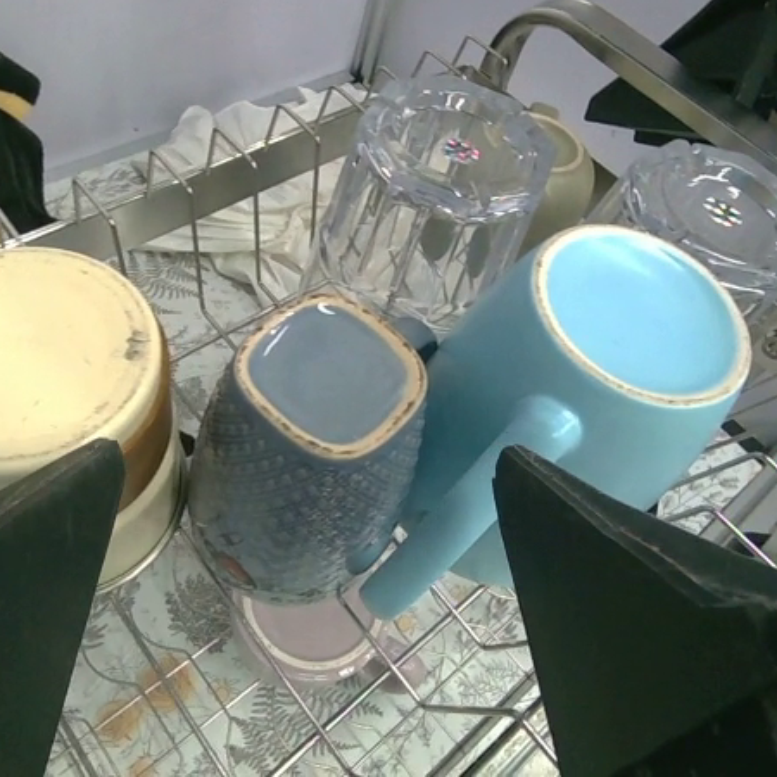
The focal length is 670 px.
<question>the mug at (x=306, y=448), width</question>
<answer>5.6 centimeters</answer>
